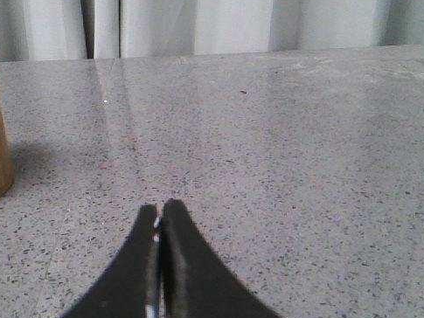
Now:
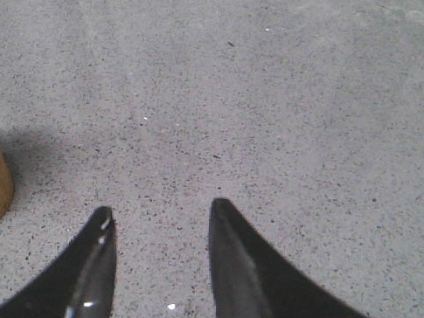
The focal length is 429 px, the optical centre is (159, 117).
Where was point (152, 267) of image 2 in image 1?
hidden
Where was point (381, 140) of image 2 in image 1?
[407, 151]
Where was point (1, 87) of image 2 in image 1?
[15, 117]
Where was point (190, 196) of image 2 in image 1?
[201, 188]
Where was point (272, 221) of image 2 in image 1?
[293, 207]
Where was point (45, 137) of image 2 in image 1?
[53, 147]
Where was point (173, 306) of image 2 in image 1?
hidden
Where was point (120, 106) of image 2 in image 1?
[131, 128]
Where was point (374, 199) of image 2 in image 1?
[407, 192]
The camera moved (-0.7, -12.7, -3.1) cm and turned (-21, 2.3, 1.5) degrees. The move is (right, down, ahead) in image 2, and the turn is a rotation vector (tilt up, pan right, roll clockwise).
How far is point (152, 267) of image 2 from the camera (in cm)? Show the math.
Same point in image 1: hidden, so can't triangulate
Depth by eye: about 29.9 cm
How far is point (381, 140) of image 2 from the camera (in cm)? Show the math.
Same point in image 1: (407, 151)
Lens distortion: small
Without the rotation = (407, 151) rotated by (21, -2.3, -1.5) degrees = (393, -15)
Parallax in y = -15 - 140 = -155 px
Pixels from centre = -15 - 117 = -132 px
Depth = (focal length * move down - pixels from centre * move ahead) / parallax = (429 * (-12.7) - (-132) * (-3.1)) / (-155) = (-5448.3 - 409.2) / (-155) = -5857.5 / (-155) = 37.8 cm
